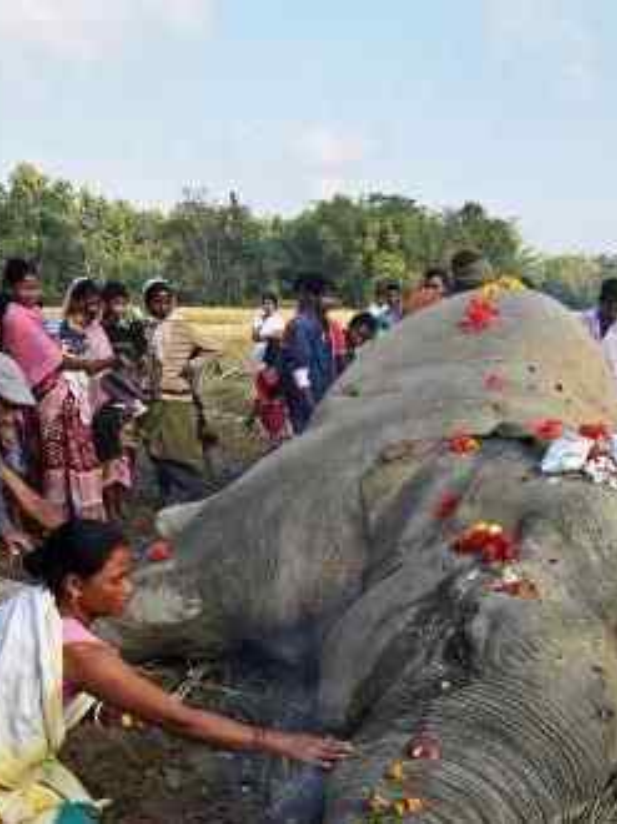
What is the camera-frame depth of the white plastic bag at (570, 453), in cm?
484.4
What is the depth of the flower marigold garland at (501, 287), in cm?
828.5
